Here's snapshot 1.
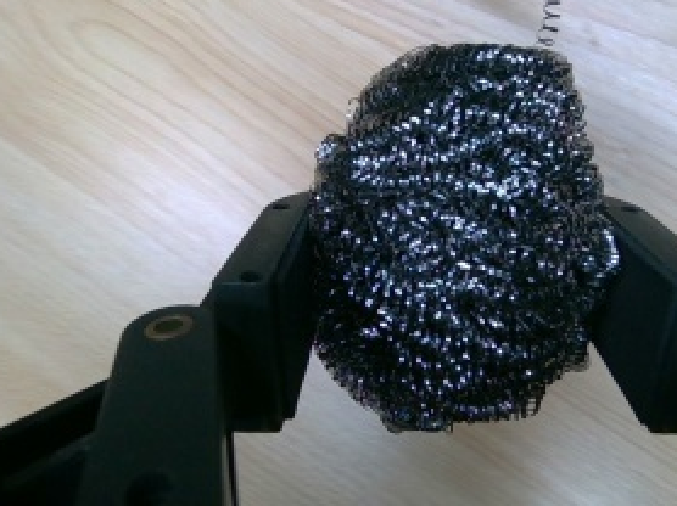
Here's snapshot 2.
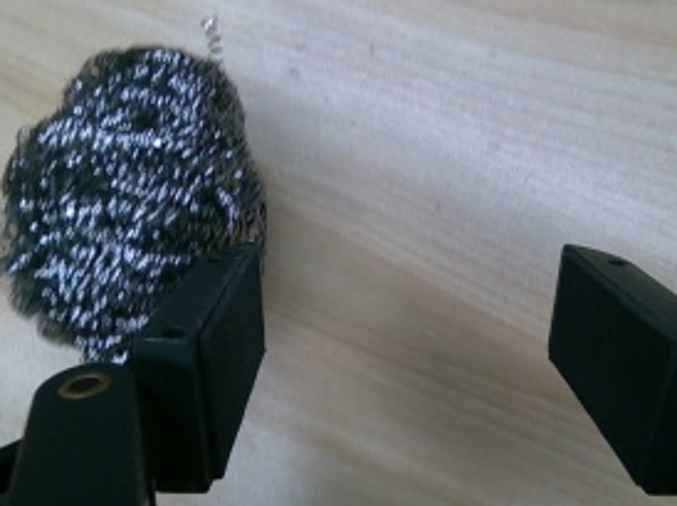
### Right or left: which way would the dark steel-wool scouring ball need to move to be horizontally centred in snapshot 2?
right

